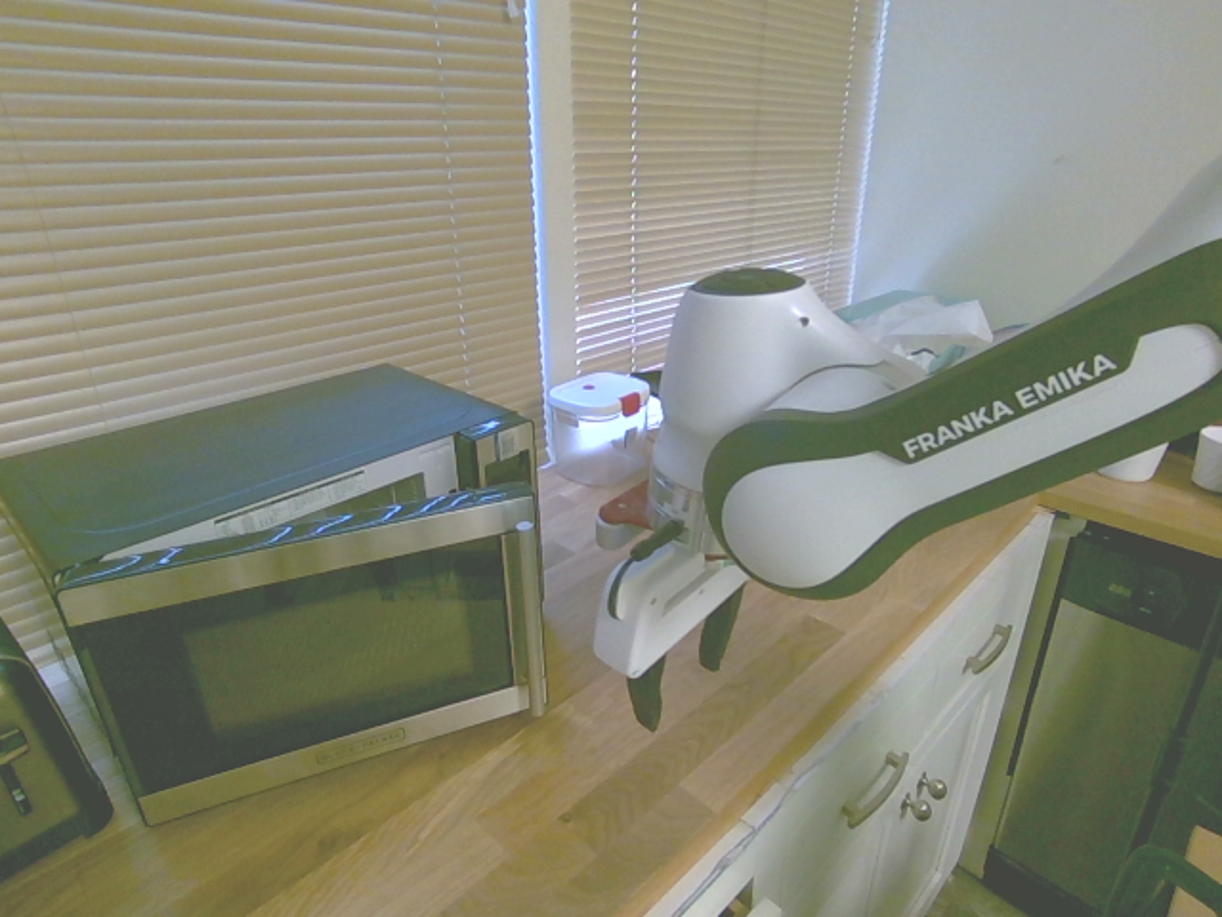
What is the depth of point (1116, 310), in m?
0.286
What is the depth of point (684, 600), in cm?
52.3
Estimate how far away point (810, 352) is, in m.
0.438
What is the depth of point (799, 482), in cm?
35.2
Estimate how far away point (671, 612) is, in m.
0.513
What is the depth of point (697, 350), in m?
0.449
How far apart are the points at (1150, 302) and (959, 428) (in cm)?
7.9
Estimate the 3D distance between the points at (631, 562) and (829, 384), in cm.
16.2
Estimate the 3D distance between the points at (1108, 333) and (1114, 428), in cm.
3.8
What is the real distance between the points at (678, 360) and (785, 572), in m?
0.154
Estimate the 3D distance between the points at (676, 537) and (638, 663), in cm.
8.7
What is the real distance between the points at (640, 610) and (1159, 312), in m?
0.310
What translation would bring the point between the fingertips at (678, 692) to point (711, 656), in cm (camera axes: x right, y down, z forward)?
2.9, -2.5, 1.8
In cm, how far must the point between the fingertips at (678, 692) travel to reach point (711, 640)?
5.0
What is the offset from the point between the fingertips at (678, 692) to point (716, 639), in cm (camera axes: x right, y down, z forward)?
3.2, -4.3, 0.7
